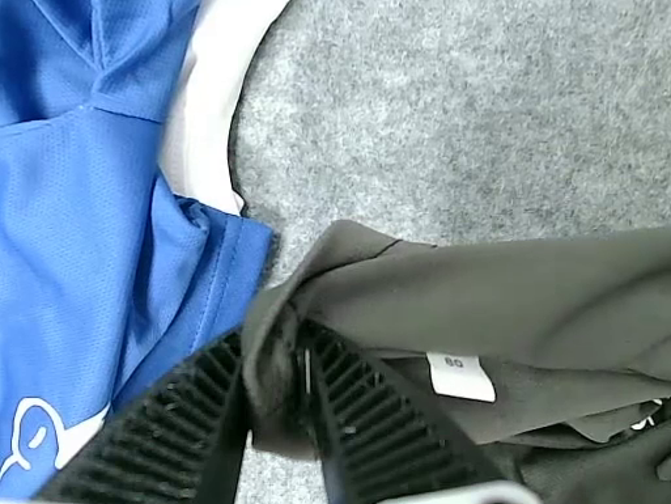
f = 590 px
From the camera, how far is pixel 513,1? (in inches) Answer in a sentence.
Pixel 513,1 is at a depth of 8.7 in.

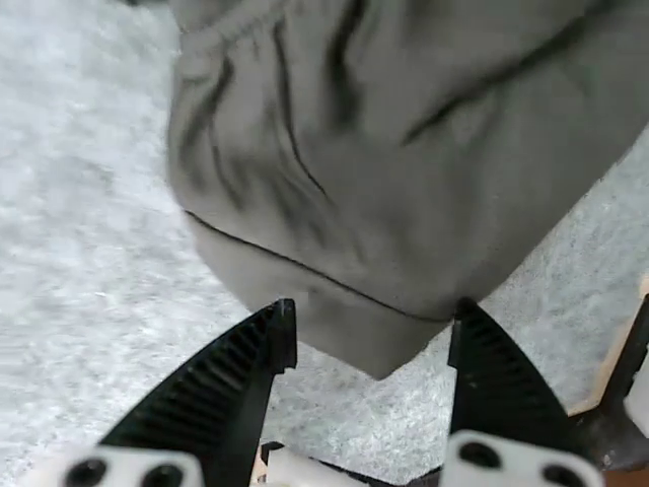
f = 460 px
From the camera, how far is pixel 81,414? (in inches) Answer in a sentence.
Pixel 81,414 is at a depth of 8.1 in.

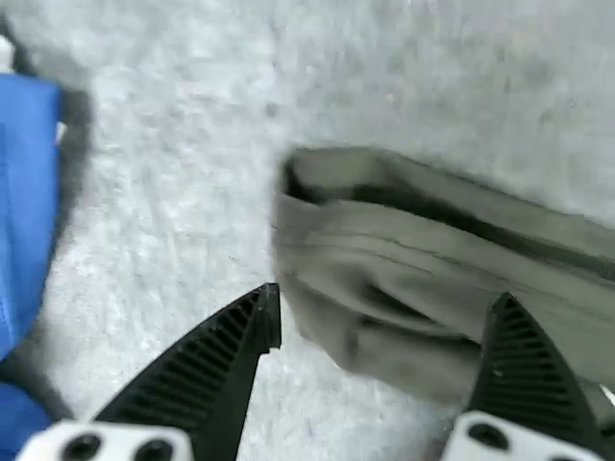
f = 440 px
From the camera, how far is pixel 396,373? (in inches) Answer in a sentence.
Pixel 396,373 is at a depth of 6.7 in.

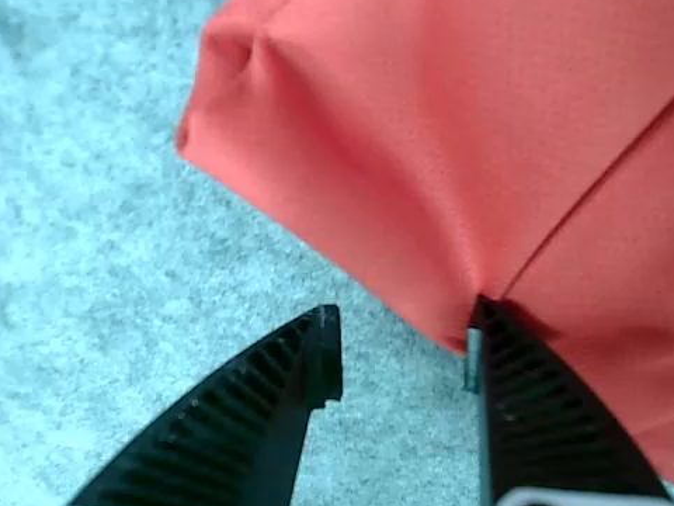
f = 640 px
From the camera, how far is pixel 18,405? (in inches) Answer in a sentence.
Pixel 18,405 is at a depth of 6.8 in.

